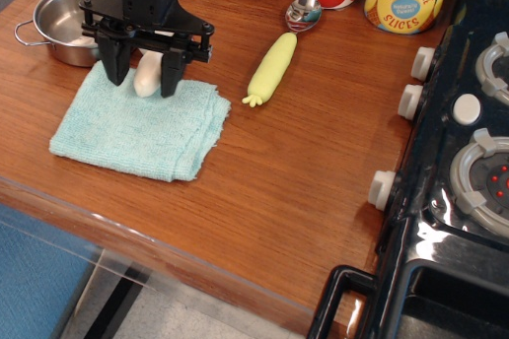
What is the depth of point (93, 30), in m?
0.458
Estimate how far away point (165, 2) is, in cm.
42.9
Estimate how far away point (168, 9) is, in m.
0.442
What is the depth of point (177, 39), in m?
0.439
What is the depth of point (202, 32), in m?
0.429
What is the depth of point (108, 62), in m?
0.463
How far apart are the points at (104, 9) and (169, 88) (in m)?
0.077
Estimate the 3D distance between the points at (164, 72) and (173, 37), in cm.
2.7
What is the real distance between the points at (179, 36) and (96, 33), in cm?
6.7
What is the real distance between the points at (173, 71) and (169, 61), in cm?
0.9
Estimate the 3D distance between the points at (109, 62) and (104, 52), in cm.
1.0
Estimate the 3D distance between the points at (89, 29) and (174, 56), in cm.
7.2
